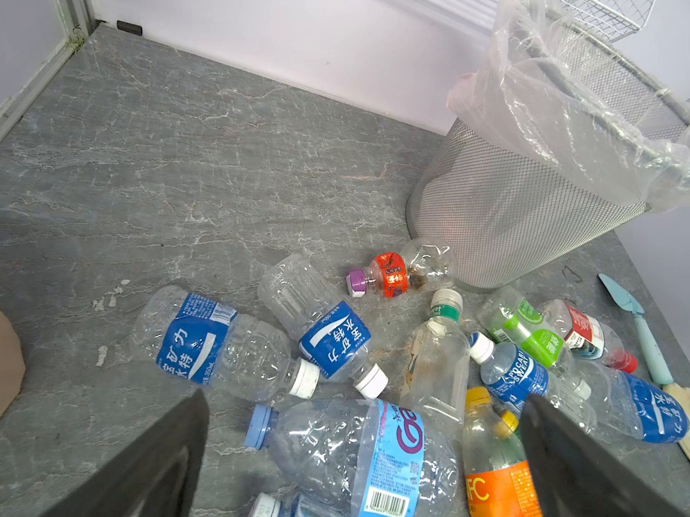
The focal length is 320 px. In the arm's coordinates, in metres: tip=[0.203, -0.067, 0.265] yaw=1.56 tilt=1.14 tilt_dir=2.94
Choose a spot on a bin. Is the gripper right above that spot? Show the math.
Bin: at (507, 214)
Going straight down, the gripper lands at: (247, 466)
Offset right in the picture ~ 0.234 m
Offset up in the picture ~ 0.222 m
Picture right, in the arm's axes = (cos(yaw), sin(yaw)) = (cos(1.56), sin(1.56)) = (0.011, 1.000)
Picture up, in the arm's axes = (-sin(yaw), cos(yaw)) = (-1.000, 0.011)
Move = offset right * picture right + offset up * picture up = 0.234 * (0.011, 1.000) + 0.222 * (-1.000, 0.011) = (-0.219, 0.236) m
New position = tip + move = (0.203, -0.067) + (-0.219, 0.236) = (-0.016, 0.169) m
Length of the move = sqrt((-0.219)**2 + 0.236**2) = 0.322 m
Lined up (within 0.02 m)? 0.322 >= 0.02, so no
